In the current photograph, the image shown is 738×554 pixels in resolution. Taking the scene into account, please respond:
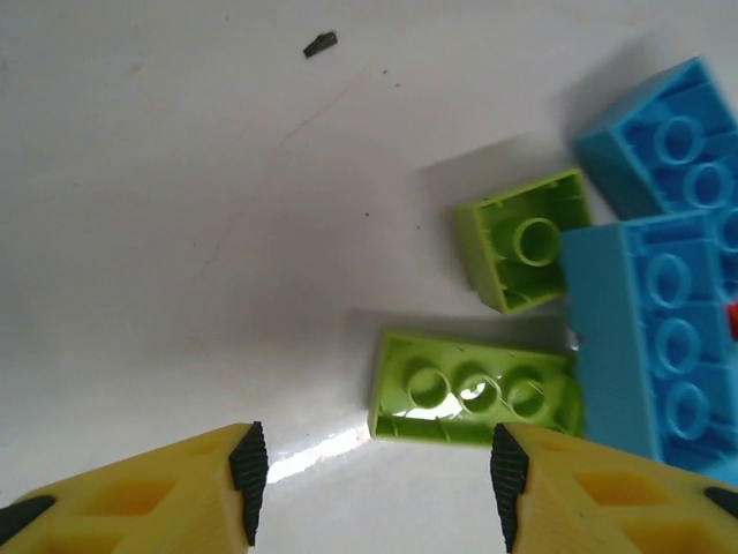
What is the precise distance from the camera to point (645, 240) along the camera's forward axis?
109 mm

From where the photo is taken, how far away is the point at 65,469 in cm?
13.7

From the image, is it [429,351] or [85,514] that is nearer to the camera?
[85,514]

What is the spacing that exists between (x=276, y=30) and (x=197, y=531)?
12.5cm

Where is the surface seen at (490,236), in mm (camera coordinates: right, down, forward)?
(34, -11, 128)

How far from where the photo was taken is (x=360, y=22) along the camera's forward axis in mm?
132

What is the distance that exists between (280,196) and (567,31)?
10.2cm

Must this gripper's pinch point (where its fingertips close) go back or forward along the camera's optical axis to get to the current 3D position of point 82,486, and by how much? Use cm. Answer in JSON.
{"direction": "back", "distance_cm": 2.7}

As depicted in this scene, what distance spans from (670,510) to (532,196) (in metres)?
0.087

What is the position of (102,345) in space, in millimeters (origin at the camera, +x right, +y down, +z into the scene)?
(-80, 21, 134)

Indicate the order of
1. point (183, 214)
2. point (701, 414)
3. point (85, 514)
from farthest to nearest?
1. point (183, 214)
2. point (701, 414)
3. point (85, 514)

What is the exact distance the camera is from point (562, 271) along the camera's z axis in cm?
12.5

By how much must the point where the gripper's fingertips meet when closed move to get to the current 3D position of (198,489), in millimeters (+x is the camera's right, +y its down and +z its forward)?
(-26, -4, -28)

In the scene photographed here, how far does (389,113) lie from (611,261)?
7.4 cm

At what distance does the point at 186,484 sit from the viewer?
0.068 m

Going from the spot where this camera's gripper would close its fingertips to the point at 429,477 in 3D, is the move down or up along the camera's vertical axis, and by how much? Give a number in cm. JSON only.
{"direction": "down", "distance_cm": 3.2}

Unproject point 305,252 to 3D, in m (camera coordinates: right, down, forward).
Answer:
(-0.020, -0.007, 0.138)

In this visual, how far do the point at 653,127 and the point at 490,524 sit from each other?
0.446 ft

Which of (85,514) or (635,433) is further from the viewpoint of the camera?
(635,433)

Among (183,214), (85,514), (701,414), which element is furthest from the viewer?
(183,214)

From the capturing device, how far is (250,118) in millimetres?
131

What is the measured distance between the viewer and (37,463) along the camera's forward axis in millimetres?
136

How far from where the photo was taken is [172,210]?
0.132m

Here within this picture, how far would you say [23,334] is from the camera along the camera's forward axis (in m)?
0.131

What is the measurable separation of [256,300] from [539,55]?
115 millimetres

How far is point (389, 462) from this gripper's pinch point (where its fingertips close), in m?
0.061

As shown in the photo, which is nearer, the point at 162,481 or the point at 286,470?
the point at 162,481
